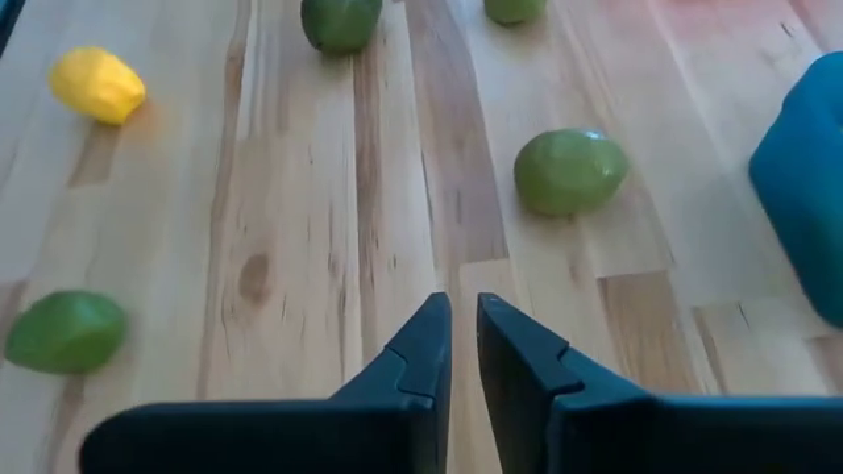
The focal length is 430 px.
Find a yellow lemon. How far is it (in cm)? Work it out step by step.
Position in the image: (98, 86)
Edge pixels: (78, 110), (116, 58)
Span in the image = √((116 − 78)² + (110 − 58)²) = 64 px
Physical span ≈ 4.7 cm
Distance from the camera = focal length × physical span / span in the image = 430 × 4.7 / 64 = 31.6 cm
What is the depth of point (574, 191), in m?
0.222
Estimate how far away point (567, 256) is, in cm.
24.1
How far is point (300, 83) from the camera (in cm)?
31.9
